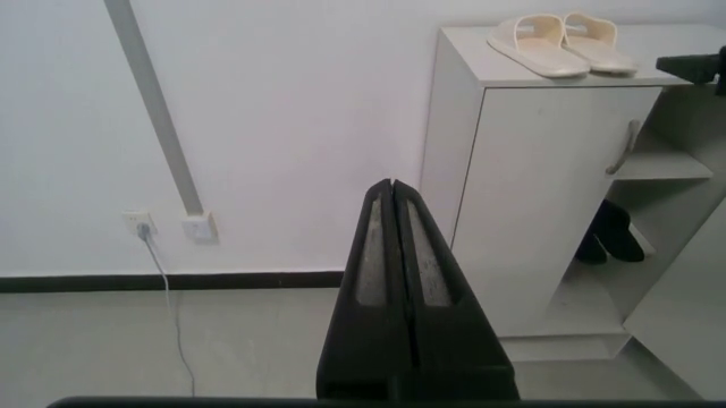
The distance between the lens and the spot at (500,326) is 0.78 meters.
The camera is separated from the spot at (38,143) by 0.72 meters.
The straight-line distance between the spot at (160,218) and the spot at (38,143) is 0.26 meters.
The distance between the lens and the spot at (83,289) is 0.97 meters.
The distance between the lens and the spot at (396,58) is 0.66 meters.
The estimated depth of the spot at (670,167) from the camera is 0.63 meters.
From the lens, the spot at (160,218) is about 0.84 meters away.
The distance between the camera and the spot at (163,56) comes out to 0.63 meters.
